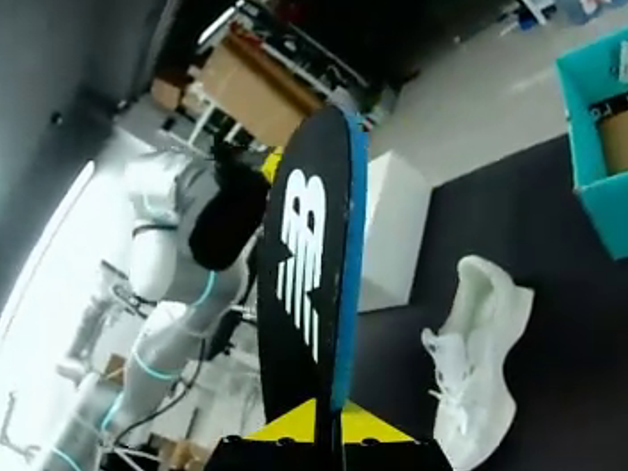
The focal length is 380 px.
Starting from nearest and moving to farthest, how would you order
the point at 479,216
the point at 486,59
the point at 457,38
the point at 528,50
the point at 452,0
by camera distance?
the point at 479,216 → the point at 528,50 → the point at 486,59 → the point at 457,38 → the point at 452,0

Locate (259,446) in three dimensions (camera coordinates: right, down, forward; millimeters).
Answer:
(-14, 51, 81)

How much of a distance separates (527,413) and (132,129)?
5.544 meters

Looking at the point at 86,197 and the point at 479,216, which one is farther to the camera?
the point at 86,197

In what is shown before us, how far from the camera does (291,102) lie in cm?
351.2

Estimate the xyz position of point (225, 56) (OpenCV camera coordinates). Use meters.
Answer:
(-0.851, -1.725, 3.273)

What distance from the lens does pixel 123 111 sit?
4.786 metres

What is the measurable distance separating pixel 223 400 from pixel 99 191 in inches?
125.66

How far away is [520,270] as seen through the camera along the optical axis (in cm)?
53.0

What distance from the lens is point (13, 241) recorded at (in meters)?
3.716

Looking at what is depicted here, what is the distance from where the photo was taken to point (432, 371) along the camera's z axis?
56.6cm

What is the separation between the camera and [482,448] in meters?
0.381

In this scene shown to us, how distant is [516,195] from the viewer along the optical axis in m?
0.617

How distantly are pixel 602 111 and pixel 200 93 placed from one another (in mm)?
4414

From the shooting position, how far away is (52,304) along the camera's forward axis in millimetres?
3898

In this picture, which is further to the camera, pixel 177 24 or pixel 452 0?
pixel 177 24

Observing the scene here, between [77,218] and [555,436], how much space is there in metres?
5.216

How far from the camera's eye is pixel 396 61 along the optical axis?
13.561 feet

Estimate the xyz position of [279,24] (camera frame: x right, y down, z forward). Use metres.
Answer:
(-0.342, -1.990, 3.150)

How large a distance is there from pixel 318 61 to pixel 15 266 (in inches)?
169.74

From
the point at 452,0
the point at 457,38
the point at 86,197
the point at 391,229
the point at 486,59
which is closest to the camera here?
the point at 391,229

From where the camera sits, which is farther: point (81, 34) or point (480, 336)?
point (81, 34)

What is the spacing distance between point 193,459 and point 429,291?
2657 mm
